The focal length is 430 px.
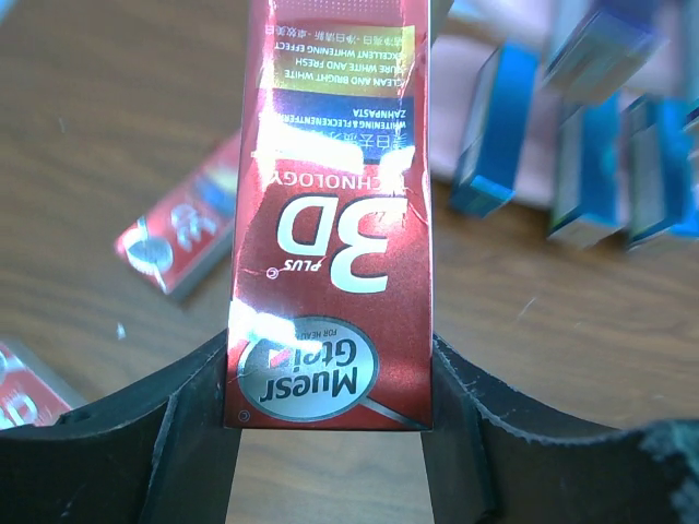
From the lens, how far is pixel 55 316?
334 mm

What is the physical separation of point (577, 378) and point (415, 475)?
188 mm

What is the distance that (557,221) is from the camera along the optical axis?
16.34 inches

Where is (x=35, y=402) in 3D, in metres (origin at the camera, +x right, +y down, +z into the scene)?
(-0.214, 0.091, 0.280)

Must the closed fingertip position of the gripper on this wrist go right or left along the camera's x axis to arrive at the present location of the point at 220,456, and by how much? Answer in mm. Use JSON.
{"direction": "left", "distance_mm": 27}

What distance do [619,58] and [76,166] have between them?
1.373 feet

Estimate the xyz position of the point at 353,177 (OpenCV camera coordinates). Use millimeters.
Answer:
(-1, -25, 122)

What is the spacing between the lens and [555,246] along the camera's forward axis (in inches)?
17.99

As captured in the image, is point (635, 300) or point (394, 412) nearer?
point (394, 412)

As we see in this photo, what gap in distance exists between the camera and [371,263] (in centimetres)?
11.8

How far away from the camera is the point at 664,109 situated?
0.449m

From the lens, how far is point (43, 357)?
0.323 m

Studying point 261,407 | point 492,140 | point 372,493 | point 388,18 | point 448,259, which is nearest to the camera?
point 261,407

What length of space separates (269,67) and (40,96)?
0.387 m

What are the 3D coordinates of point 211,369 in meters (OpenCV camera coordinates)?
(-0.035, 0.025, 0.102)

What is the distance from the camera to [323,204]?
12.0cm

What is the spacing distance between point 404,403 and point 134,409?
6.3 cm

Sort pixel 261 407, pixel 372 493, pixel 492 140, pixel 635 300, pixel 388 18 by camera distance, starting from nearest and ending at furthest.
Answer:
pixel 261 407 → pixel 388 18 → pixel 372 493 → pixel 492 140 → pixel 635 300

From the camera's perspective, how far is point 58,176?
37.0 cm

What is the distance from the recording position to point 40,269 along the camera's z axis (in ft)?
1.125

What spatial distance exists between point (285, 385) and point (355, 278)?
3.3 centimetres

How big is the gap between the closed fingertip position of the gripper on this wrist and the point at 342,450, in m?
0.236

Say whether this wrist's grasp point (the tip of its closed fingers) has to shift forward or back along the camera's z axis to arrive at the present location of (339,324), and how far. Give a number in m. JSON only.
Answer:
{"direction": "back", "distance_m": 0.035}

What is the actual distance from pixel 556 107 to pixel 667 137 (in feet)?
0.379

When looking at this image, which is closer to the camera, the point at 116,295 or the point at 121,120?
the point at 116,295

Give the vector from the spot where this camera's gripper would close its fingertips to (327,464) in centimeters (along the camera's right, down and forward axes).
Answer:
(-1.6, 13.6, 19.3)

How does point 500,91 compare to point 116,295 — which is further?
point 500,91
